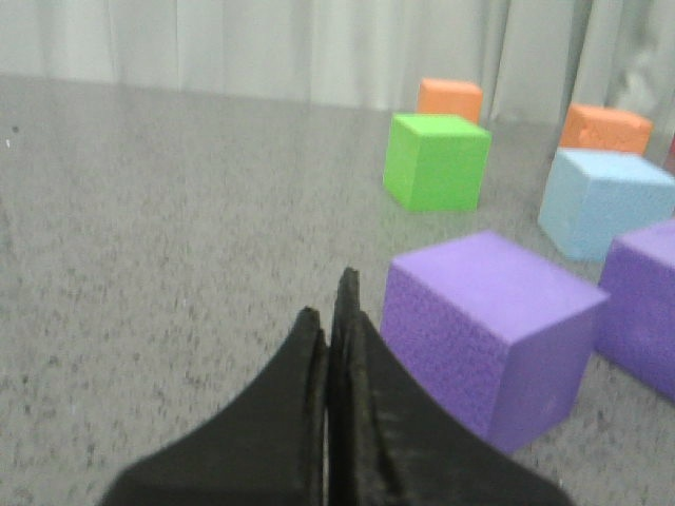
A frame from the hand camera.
### Say which is more distant from the camera: the surface at (x=169, y=239) or the surface at (x=457, y=450).
(1) the surface at (x=169, y=239) (2) the surface at (x=457, y=450)
1

### Between the surface at (x=584, y=423) and the surface at (x=378, y=115), what's closest to the camera?
(1) the surface at (x=378, y=115) (2) the surface at (x=584, y=423)
2

### The surface at (x=419, y=228) or the surface at (x=242, y=83): which one is farther away from the camera?
(1) the surface at (x=419, y=228) (2) the surface at (x=242, y=83)
2

### Depth reading at the surface at (x=380, y=34)?
(1) 19.1 in (2) 27.7 in
2

### Calculate the distance from the surface at (x=380, y=34) to the surface at (x=419, y=228).
(1) 16.4 in (2) 9.8 in
1

